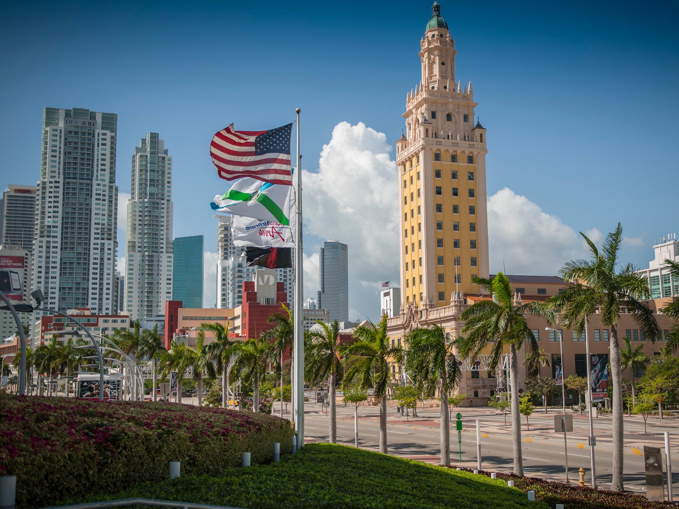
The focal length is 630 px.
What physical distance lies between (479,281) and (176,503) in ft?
75.5

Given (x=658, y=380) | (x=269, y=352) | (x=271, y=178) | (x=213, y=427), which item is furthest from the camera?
(x=658, y=380)

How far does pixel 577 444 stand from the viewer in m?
44.8

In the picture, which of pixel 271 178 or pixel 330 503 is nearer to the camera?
pixel 330 503

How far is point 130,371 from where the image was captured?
6387 centimetres

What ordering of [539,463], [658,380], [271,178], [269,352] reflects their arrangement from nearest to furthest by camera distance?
1. [271,178]
2. [539,463]
3. [269,352]
4. [658,380]

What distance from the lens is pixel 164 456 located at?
11.9 meters

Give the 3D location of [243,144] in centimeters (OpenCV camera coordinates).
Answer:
(-351, -404, 2349)

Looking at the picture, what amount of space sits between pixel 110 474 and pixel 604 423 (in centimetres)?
6218

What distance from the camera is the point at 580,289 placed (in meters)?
25.3

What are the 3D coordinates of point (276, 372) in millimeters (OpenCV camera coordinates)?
(-5113, 9747, 52223)

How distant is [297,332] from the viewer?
931 inches

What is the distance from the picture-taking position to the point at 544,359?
40328mm

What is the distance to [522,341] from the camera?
27047 mm

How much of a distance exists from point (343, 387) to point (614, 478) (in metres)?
20.3

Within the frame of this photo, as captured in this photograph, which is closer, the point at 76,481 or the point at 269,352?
the point at 76,481

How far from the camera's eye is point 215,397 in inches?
2845

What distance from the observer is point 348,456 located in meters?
20.8

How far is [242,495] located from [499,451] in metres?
33.8

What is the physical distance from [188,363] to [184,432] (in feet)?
174

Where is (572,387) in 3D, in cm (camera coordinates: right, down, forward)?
(2939, 1678, 7789)

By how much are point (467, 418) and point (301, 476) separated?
57.6 meters
